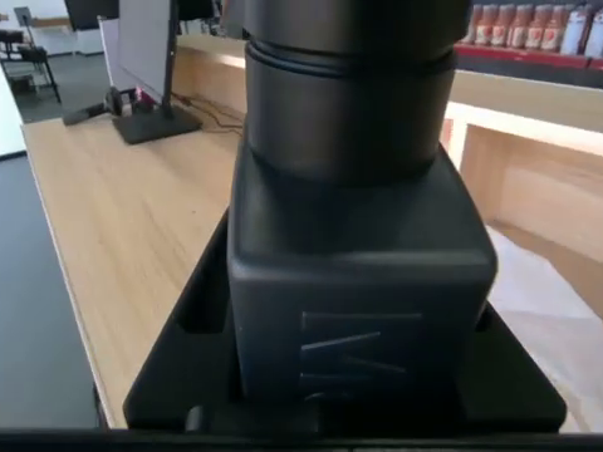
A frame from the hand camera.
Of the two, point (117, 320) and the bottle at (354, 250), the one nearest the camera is the bottle at (354, 250).
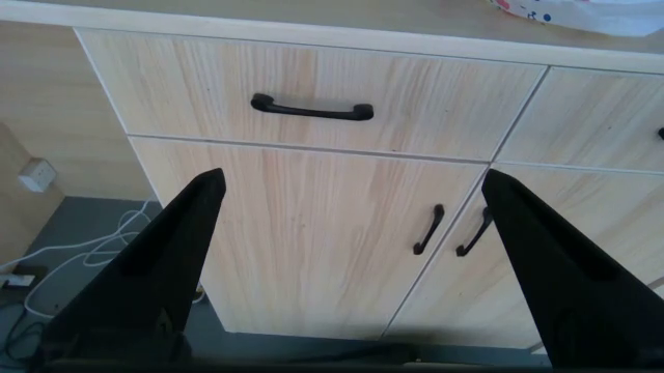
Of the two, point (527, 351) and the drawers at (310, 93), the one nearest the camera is the drawers at (310, 93).
